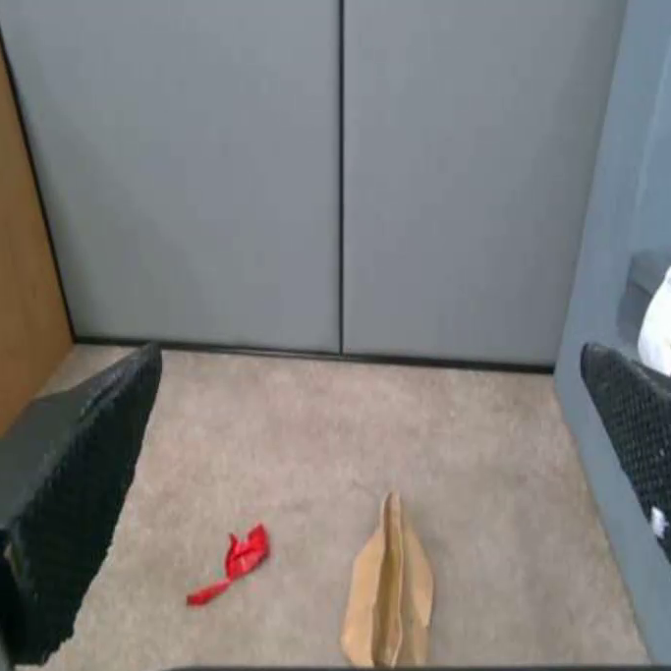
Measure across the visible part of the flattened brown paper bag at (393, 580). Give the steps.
True size ≈ 9.7 cm
Edges: (351, 577), (433, 584)
Apparent size = √((433 - 351)² + (584 - 577)²) = 82 px
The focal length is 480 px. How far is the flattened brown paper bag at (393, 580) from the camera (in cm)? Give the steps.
Depth = focal length · true size / apparent size = 480 · 9.7 / 82 = 56.8 cm
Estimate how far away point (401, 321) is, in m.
0.883
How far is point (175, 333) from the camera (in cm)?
95.8
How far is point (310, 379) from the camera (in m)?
0.870
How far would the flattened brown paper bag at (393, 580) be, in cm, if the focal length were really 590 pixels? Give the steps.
Depth = focal length · true size / apparent size = 590 · 9.7 / 82 = 69.8 cm
